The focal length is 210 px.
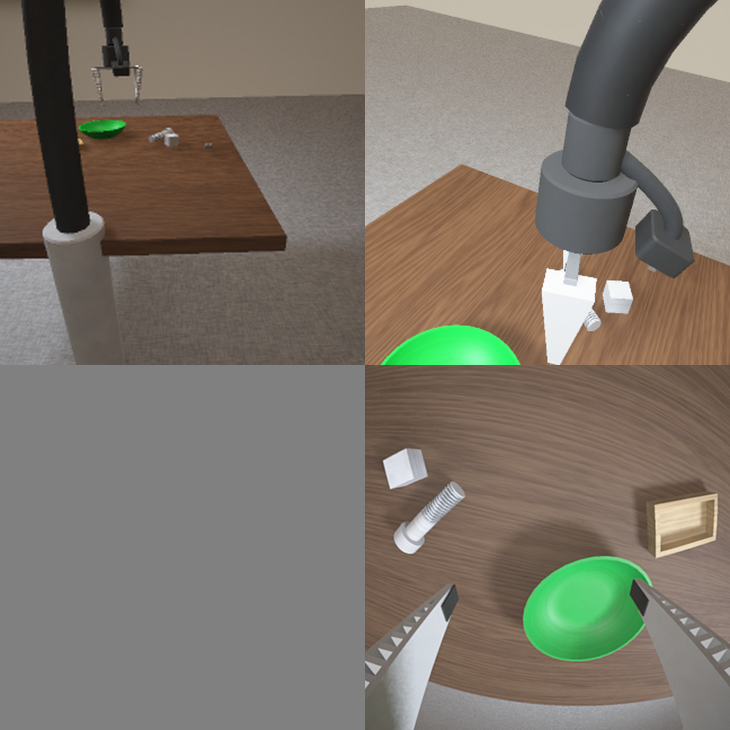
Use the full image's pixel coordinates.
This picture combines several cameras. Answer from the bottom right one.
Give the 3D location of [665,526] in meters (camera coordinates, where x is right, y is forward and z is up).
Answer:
(0.133, 0.210, 0.023)

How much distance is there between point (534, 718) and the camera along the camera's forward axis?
1.55 meters

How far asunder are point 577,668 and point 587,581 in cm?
16.7

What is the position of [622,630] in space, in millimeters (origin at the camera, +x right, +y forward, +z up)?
(95, 237, -103)

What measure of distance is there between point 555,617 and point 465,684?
23.7 centimetres

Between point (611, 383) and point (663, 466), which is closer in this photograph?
point (611, 383)

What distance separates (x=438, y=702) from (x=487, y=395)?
2304mm

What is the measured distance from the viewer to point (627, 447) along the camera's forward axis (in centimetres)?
18.0

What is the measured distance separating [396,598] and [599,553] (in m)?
0.27

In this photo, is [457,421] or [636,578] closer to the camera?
[457,421]

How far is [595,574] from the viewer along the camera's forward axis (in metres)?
0.22

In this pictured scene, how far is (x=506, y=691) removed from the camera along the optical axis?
311mm

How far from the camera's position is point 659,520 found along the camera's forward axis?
0.627 feet

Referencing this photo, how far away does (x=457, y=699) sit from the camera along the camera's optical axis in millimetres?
1384

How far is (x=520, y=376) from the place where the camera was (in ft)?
0.49

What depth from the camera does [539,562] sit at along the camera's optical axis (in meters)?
0.22
